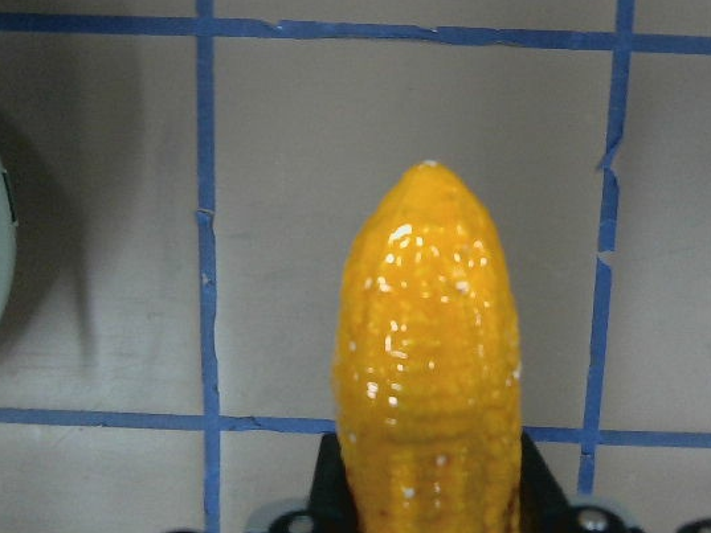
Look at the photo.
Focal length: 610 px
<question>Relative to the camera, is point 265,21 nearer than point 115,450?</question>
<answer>yes</answer>
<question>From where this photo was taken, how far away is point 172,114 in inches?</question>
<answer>14.0 inches</answer>
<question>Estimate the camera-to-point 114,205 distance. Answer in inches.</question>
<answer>14.5 inches</answer>
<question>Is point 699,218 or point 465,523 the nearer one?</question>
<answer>point 465,523</answer>
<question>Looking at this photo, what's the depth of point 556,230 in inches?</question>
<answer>14.0 inches</answer>
